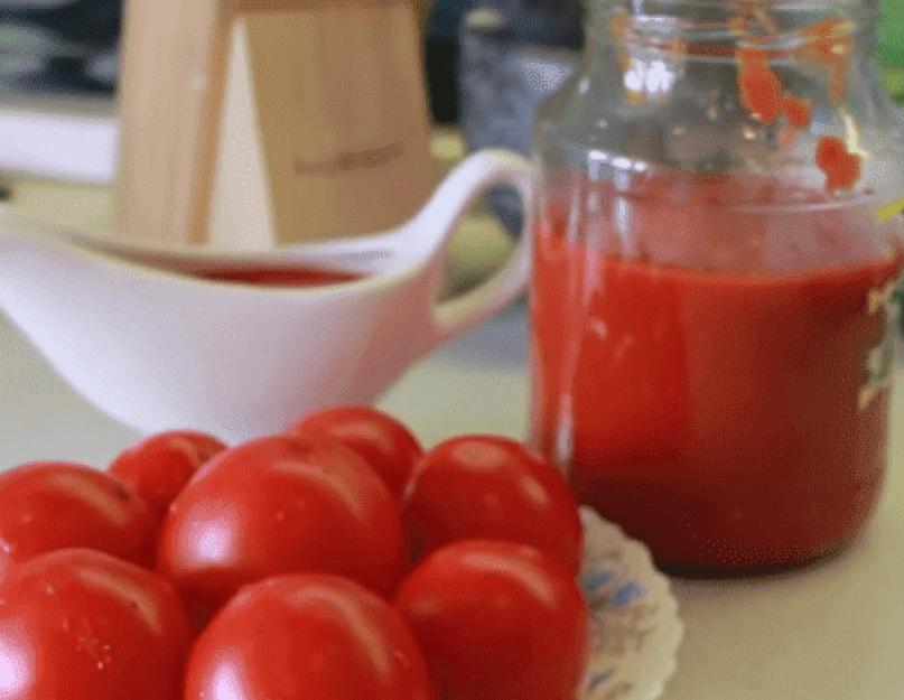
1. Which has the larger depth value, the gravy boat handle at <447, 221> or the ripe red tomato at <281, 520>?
The gravy boat handle.
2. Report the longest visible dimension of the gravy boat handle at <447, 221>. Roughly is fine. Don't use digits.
Six centimetres.
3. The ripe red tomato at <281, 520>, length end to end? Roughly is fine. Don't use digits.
Six centimetres.
